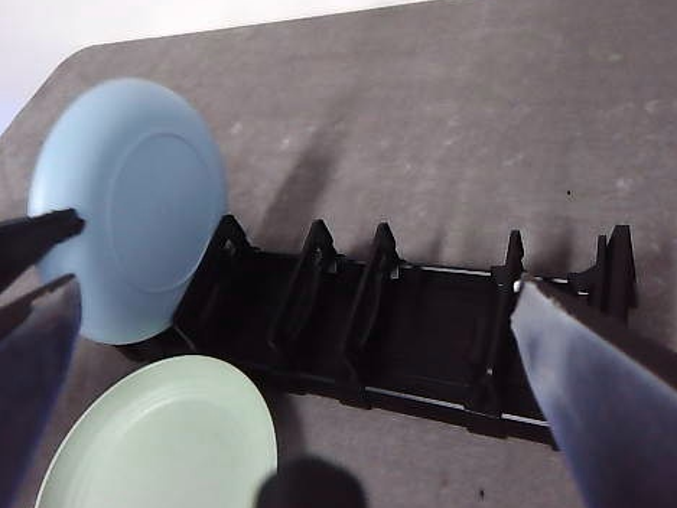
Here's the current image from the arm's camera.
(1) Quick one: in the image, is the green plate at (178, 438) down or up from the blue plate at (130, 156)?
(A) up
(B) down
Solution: (B) down
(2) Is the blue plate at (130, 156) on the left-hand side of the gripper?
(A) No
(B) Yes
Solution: (B) Yes
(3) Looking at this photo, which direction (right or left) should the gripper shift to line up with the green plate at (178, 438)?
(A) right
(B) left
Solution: (B) left
